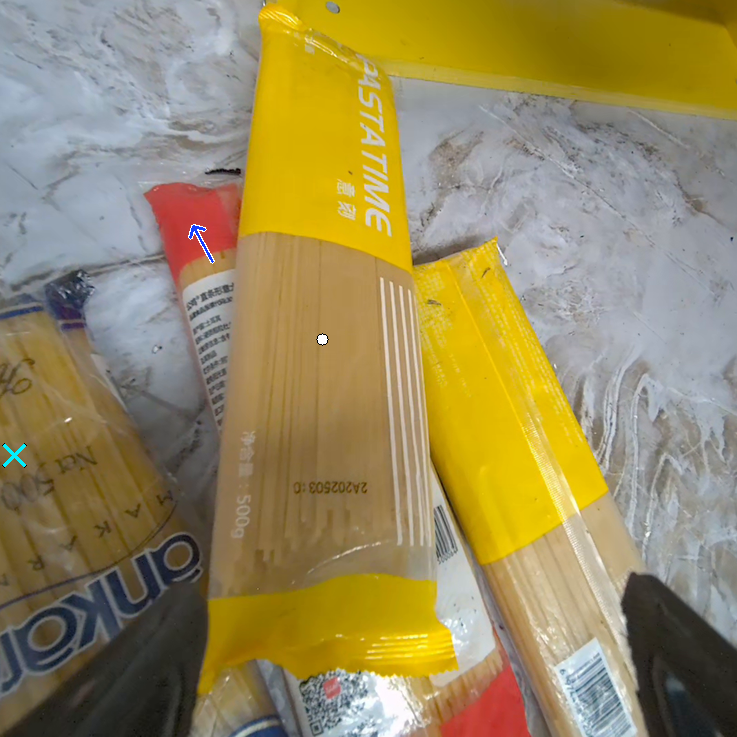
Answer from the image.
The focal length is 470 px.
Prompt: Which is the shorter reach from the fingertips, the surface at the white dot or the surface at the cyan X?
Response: surface at the white dot

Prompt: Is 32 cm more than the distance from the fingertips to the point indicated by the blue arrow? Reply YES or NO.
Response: YES.

